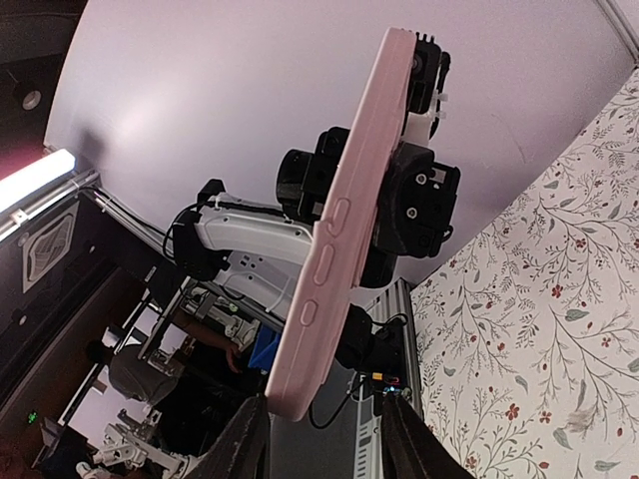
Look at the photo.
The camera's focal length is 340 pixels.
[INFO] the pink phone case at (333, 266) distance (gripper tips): 4.4 cm.
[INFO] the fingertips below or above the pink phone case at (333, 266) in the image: Below.
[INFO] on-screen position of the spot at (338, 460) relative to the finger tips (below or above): Below.
